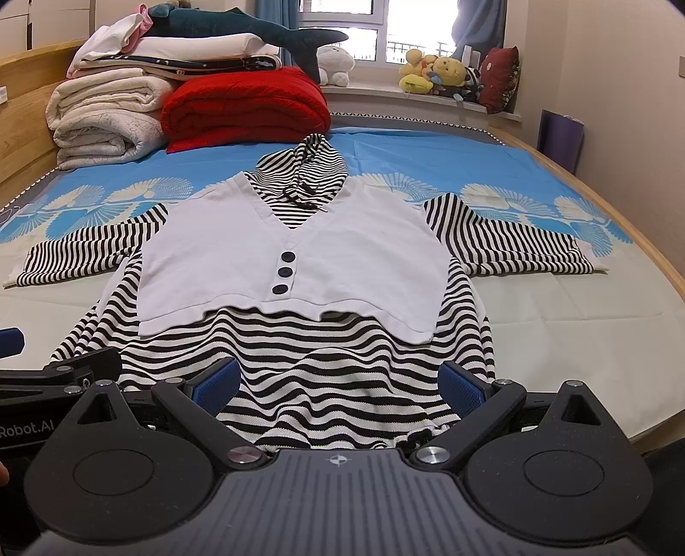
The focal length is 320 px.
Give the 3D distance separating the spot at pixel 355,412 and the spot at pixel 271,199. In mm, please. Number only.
472

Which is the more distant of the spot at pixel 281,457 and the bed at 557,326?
bed at 557,326

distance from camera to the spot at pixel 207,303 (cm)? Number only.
37.6

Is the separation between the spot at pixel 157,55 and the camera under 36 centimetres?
No

